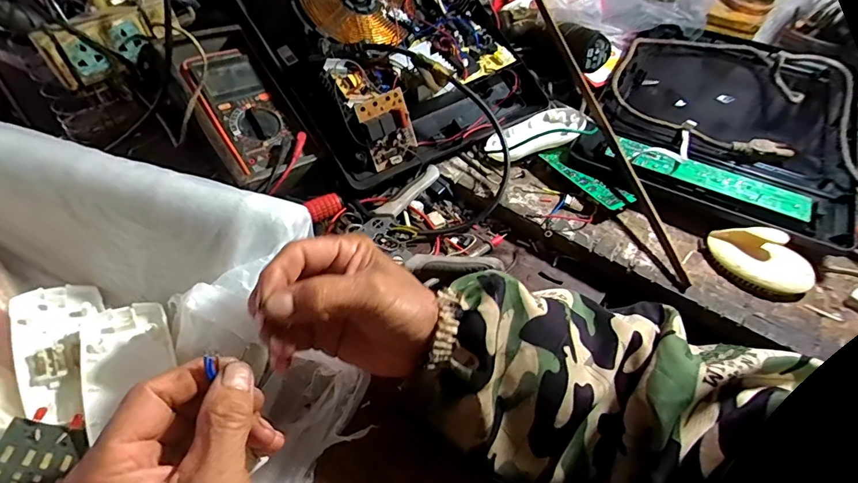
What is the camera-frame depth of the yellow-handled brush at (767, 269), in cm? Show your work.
Edge pixels: (704, 242), (816, 280)
Real size across the view ≈ 11.5 cm
Apparent size = √((816 − 704)² + (280 − 242)²) = 118 px
Focal length ≈ 450 px
Depth = focal length × real size ÷ apparent size = 450 × 11.5 ÷ 118 = 43.9 cm
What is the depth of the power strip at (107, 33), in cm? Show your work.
Edge pixels: (33, 44), (161, 1)
Real size across the view ≈ 14.2 cm
Apparent size = √((161 − 33)² + (44 − 1)²) = 135 px
Depth = focal length × real size ÷ apparent size = 450 × 14.2 ÷ 135 = 47.3 cm
